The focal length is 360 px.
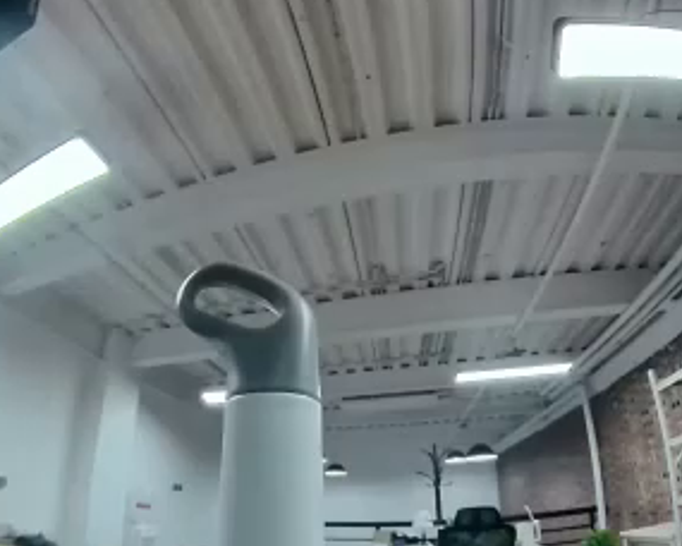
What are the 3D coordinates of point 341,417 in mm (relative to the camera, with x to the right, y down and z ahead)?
(62, 2806, 6754)

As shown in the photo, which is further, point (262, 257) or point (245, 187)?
point (262, 257)

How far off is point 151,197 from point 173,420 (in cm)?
403.0

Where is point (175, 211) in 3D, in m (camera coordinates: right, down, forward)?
(-1.147, -0.475, 2.460)

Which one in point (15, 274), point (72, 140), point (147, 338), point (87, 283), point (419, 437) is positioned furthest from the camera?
point (419, 437)

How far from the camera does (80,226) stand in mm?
2621

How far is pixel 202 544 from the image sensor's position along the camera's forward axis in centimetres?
482.4

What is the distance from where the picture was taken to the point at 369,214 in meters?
2.994

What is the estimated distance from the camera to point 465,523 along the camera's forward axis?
246.6cm

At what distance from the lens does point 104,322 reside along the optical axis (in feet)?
13.039

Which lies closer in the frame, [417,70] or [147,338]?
[417,70]

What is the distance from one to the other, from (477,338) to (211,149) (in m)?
4.133

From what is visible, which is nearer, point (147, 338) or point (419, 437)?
point (147, 338)

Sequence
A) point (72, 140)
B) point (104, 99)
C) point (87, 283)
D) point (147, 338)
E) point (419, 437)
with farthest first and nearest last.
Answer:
point (419, 437), point (147, 338), point (87, 283), point (104, 99), point (72, 140)

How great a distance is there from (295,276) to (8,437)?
10.939 feet

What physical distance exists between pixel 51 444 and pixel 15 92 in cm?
342.0

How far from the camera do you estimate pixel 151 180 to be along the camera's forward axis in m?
2.472

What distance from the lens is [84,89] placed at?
1822 mm

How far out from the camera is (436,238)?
326.4 cm

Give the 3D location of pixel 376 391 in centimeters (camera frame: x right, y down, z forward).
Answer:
(62.5, 189.3, 573.4)

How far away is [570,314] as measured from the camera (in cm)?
358.6

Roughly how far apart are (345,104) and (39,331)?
368.4cm

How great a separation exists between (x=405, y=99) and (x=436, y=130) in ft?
0.906
